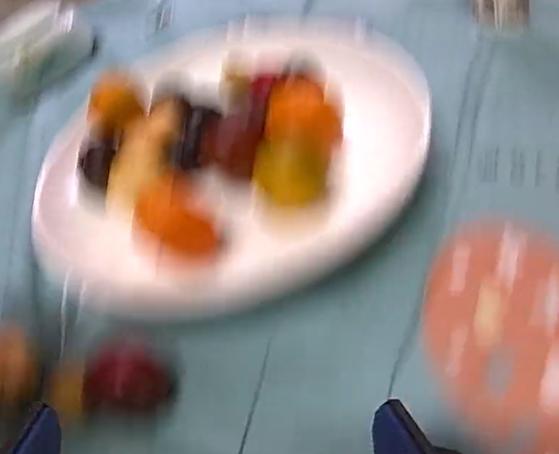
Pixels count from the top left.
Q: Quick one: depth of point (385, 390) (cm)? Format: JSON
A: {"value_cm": 17.5}
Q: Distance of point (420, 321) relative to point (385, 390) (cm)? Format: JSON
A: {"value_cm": 3.6}
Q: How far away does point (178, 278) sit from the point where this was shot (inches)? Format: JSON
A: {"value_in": 8.8}
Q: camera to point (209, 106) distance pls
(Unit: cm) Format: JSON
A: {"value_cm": 28.5}
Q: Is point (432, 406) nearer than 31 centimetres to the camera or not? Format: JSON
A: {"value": true}
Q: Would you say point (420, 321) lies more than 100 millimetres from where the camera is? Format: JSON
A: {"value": true}
